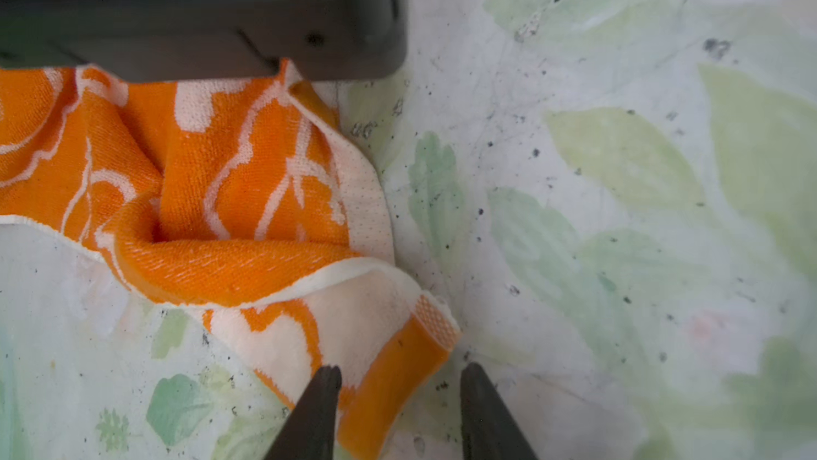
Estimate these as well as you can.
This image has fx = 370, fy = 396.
wrist image vertical delta from the gripper's centerline to the towel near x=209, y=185	0.4 inches up
L/R of the towel w.r.t. gripper	left
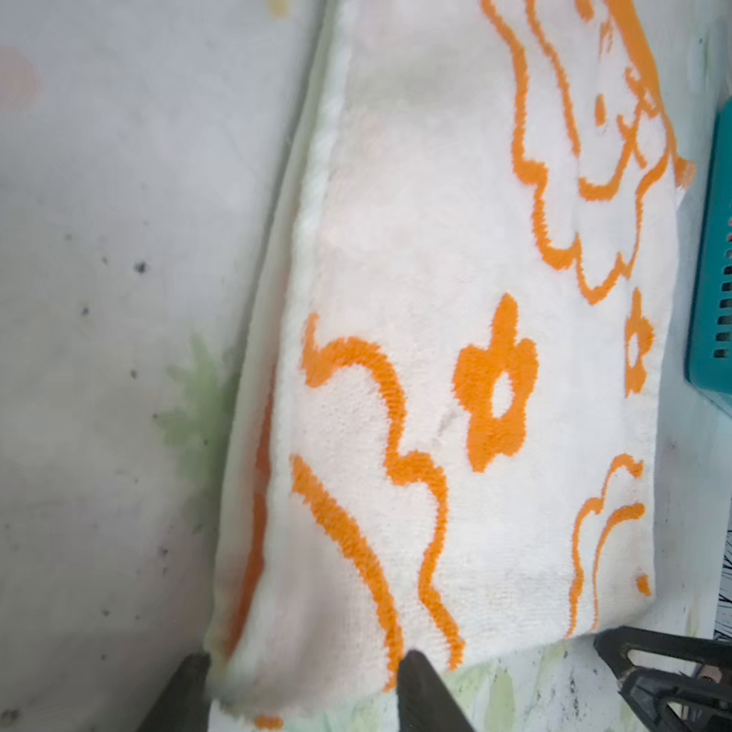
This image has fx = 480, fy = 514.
wrist image vertical delta from the gripper's centerline to the flower towel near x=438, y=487	0.4 inches up
L/R of the flower towel w.r.t. gripper	right
